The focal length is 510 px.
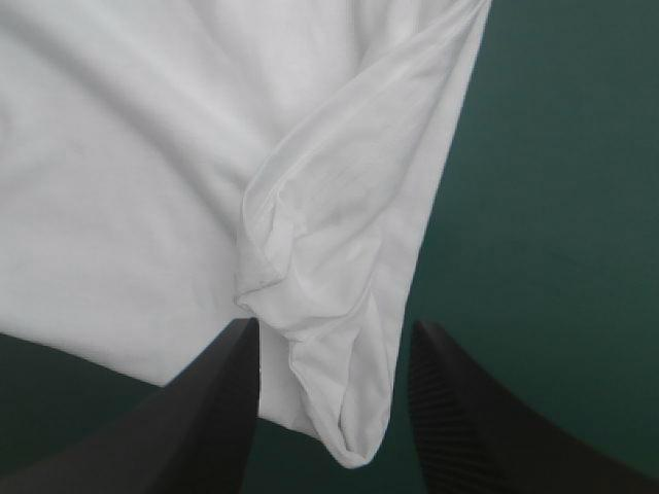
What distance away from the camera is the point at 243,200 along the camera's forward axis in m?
0.254

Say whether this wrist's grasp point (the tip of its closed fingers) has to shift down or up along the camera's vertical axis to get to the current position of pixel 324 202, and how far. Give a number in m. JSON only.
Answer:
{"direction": "up", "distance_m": 0.043}

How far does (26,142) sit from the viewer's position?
25.5 centimetres

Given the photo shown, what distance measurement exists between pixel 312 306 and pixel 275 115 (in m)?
0.094

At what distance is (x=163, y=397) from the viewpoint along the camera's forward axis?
0.084 metres

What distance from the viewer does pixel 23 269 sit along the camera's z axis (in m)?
0.261

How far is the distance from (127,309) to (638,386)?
0.261 m

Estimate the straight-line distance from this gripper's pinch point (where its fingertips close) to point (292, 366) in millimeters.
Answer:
125

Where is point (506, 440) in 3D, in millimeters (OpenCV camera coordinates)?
(25, 31, 72)

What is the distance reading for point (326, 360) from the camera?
0.248 meters

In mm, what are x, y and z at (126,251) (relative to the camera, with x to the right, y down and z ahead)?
(-103, 15, 261)

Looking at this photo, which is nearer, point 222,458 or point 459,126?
point 222,458

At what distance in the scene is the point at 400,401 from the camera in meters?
0.263

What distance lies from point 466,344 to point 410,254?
0.054m

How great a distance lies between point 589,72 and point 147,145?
0.214 m

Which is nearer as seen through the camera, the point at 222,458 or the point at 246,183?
the point at 222,458

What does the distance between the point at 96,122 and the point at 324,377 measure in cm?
16.9

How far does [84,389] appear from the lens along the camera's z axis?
0.890ft

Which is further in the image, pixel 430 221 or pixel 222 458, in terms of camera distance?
pixel 430 221

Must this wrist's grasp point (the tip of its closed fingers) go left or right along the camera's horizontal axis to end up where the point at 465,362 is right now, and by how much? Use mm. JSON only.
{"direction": "right", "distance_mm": 25}

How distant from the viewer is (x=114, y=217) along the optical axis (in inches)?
10.22

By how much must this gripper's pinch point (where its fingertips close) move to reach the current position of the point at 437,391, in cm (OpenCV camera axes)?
(1.9, 0.0, -2.6)

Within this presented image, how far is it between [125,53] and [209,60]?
41 millimetres

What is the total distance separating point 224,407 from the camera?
0.296 ft

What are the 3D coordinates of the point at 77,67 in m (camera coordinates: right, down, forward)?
(-0.122, -0.076, 0.250)
